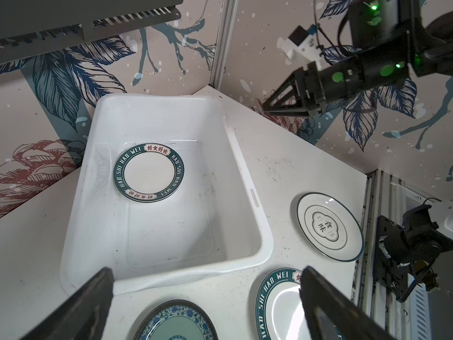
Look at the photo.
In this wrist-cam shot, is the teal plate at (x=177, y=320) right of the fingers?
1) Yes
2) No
2)
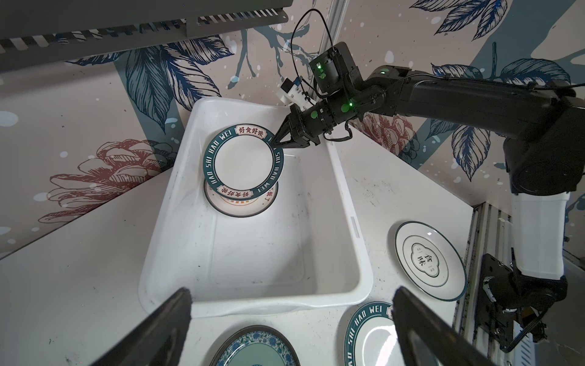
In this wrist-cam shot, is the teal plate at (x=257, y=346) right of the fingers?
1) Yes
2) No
2)
